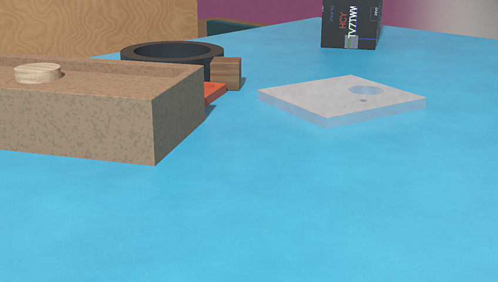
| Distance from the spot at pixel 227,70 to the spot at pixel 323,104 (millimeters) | 108 mm |
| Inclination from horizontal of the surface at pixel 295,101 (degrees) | 2° |
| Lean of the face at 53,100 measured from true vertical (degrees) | 0° |
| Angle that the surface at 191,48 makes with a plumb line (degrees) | 0° |
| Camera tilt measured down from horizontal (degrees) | 20° |
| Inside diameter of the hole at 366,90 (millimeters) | 30 mm |
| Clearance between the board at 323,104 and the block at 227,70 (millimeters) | 32 mm |
